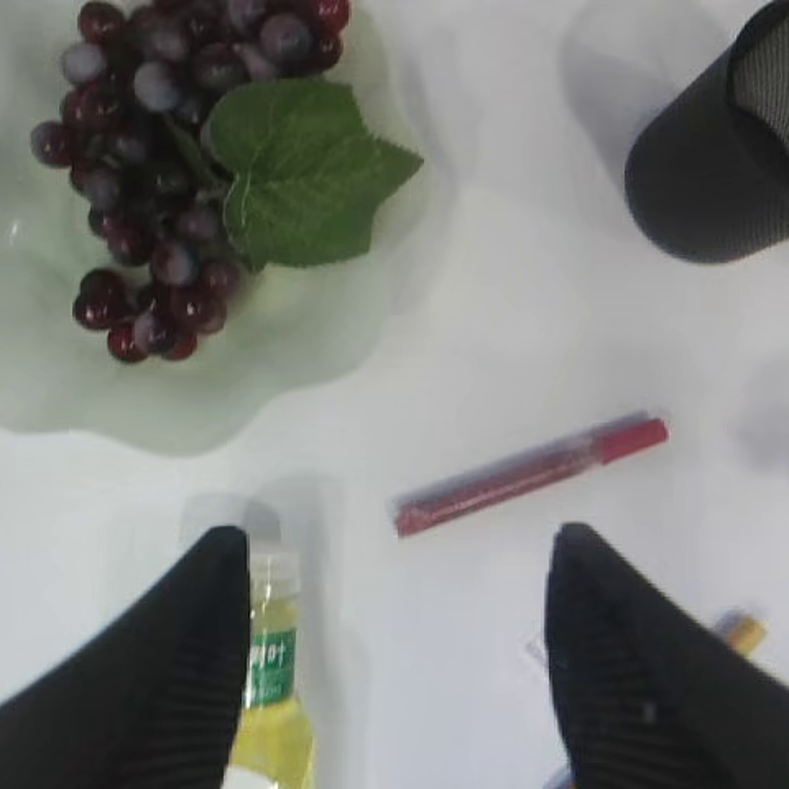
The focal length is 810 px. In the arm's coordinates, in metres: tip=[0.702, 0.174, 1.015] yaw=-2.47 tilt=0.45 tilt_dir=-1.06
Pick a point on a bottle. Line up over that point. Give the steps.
Bottle: at (273, 755)
Where the gripper would land: (350, 480)
Gap right in the image ≈ -0.029 m
Gap up in the image ≈ -0.098 m
Image right, in the arm's axes = (cos(yaw), sin(yaw)) = (cos(-2.47), sin(-2.47)) = (-0.783, -0.622)
Image up, in the arm's axes = (-sin(yaw), cos(yaw)) = (0.622, -0.783)
Move = gap right · image right + gap up · image up = -0.029 · (-0.783, -0.622) + (-0.098) · (0.622, -0.783) = (-0.038, 0.095) m
Goal = tip + move = (0.702, 0.174) + (-0.038, 0.095) = (0.664, 0.269) m
Length of the move = √((-0.038)² + 0.095²) = 0.102 m
Lined up before the move (within 0.02 m)? 0.102 ≥ 0.02, so no
